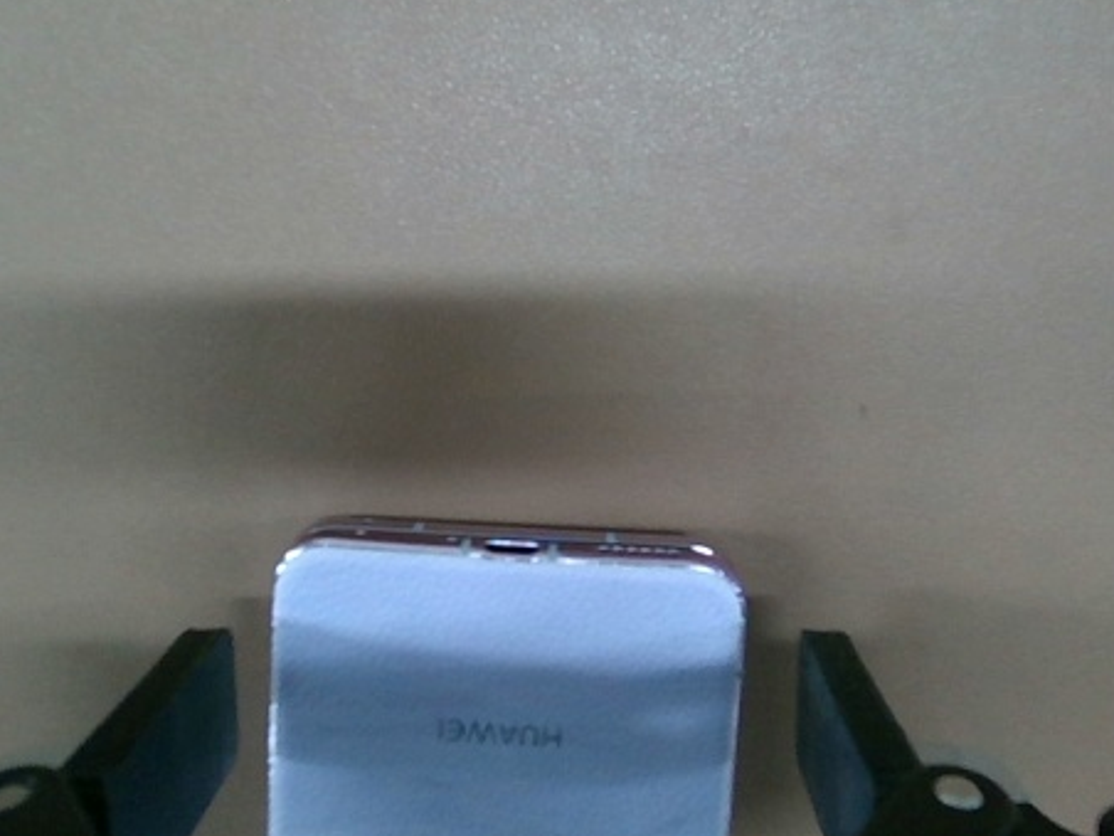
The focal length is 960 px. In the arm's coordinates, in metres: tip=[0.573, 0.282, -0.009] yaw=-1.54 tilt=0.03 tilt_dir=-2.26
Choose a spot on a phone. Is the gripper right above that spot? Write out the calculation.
Phone: at (506, 694)
Spot straight below the gripper: (517, 653)
Error right in the image ≈ -0.001 m
Error up in the image ≈ 0.001 m
Image right, in the arm's axes = (cos(yaw), sin(yaw)) = (cos(-1.54), sin(-1.54)) = (0.031, -1.000)
Image up, in the arm's axes = (-sin(yaw), cos(yaw)) = (1.000, 0.031)
Move = error right × image right + error up × image up = -0.001 × (0.031, -1.000) + 0.001 × (1.000, 0.031) = (0.001, 0.001) m
New position = tip + move = (0.573, 0.282) + (0.001, 0.001) = (0.574, 0.283) m
Distance to move = √(0.001² + 0.001²) = 0.001 m
Lined up (within 0.02 m)? 0.001 < 0.02, so yes
